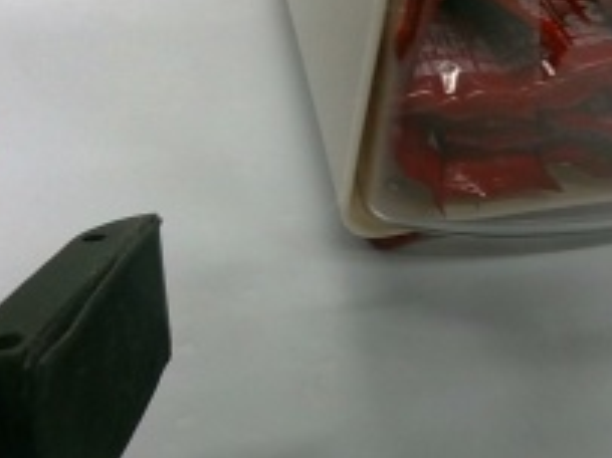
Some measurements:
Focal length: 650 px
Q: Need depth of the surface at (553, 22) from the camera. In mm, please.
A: 109
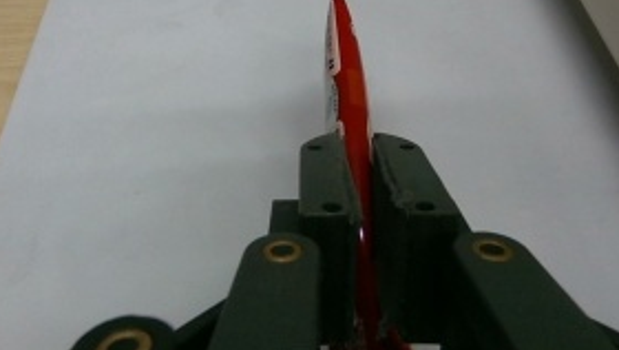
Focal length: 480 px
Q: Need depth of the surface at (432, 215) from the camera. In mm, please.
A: 76
